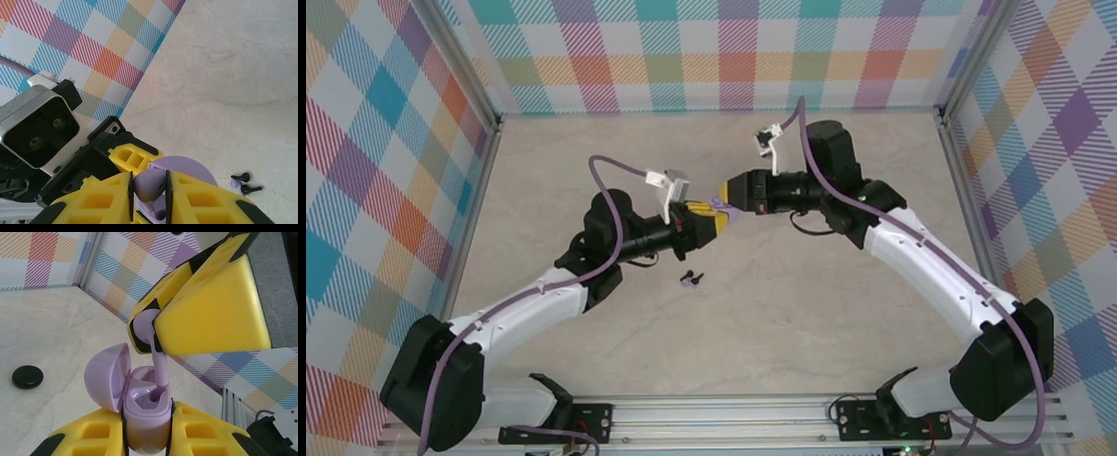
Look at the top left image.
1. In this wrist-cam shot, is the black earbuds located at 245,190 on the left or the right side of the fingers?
right
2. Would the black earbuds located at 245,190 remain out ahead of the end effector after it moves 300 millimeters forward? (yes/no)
no
